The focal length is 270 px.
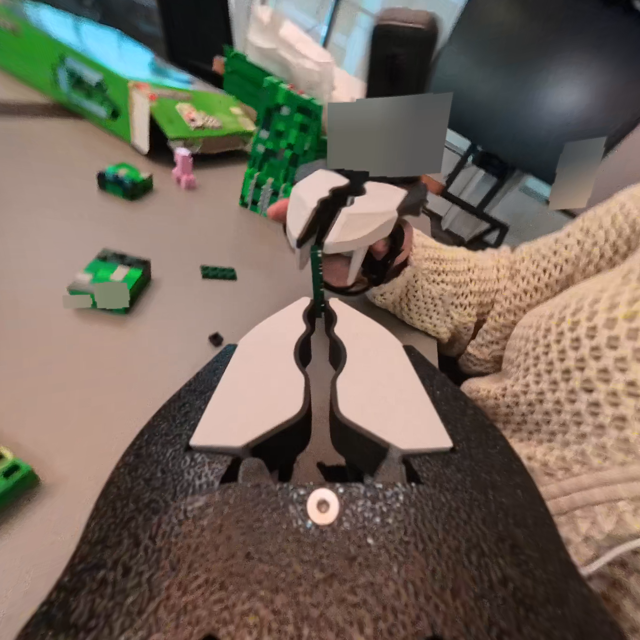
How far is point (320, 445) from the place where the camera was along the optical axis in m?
0.184

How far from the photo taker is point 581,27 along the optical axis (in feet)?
5.879

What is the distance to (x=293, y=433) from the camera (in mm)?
69

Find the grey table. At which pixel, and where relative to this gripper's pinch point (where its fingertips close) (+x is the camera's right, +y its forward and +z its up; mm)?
[104, 381], offset (-128, 15, -45)

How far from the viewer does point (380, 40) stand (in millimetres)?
169

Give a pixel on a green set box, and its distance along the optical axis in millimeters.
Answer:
[86,79], 343 millimeters

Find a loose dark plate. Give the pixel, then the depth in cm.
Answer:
[219,272], 25.9 cm

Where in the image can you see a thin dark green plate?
[317, 277]

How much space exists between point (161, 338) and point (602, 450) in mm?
290

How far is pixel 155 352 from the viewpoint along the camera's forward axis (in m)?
0.183

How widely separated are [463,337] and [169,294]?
0.326 metres

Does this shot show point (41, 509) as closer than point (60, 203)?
Yes

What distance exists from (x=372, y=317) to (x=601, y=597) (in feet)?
0.806

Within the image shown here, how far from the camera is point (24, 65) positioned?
36.2cm

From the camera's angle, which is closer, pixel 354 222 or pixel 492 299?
pixel 354 222

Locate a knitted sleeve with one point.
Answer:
(519, 311)

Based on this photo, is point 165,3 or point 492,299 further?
point 165,3

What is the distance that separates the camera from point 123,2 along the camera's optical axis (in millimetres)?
2461

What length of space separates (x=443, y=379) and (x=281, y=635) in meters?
0.068

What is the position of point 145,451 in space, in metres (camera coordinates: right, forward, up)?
(-0.040, 0.062, -0.030)

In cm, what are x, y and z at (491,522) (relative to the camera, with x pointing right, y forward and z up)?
(3.2, 5.1, -3.8)

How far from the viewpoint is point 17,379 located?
0.143m
